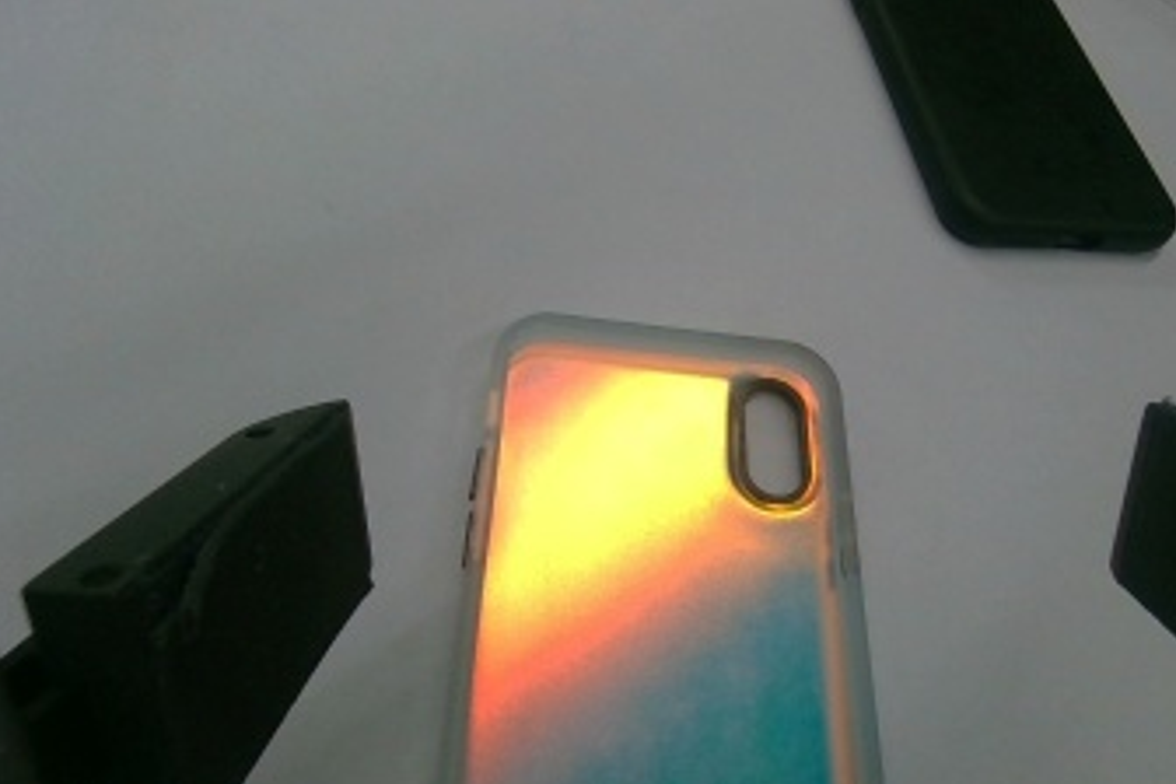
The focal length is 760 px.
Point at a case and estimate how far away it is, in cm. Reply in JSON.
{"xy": [670, 575], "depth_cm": 14.9}
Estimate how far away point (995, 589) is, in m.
0.162
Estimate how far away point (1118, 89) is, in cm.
26.5
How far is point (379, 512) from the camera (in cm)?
14.4
